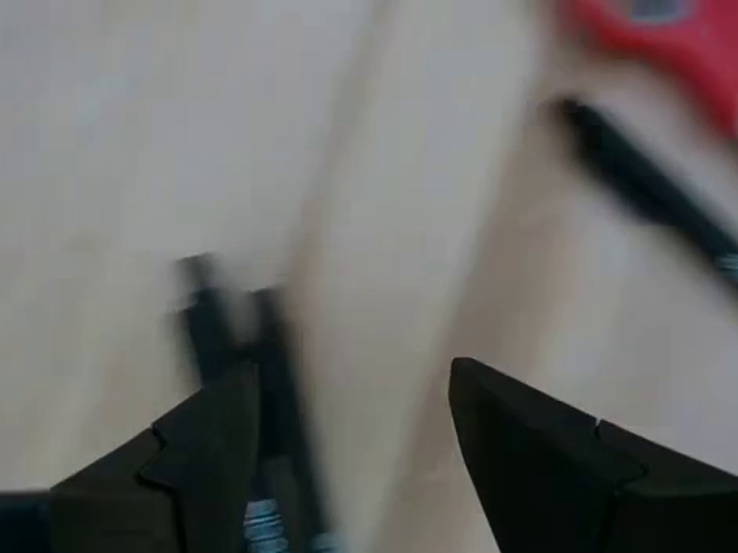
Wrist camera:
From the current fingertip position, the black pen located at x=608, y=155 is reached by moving 7.1 centimeters to the right, 4.2 centimeters up and 4.3 centimeters forward.
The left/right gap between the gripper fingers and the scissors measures 9.5 centimeters to the right.
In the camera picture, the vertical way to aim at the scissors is up.
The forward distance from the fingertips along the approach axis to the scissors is 4.8 centimeters.
